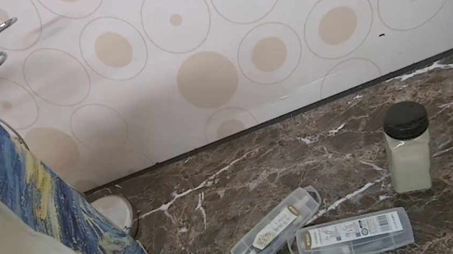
Can you estimate how long the bottle seen at column 405, row 122 is in inches? Round it. 4 inches
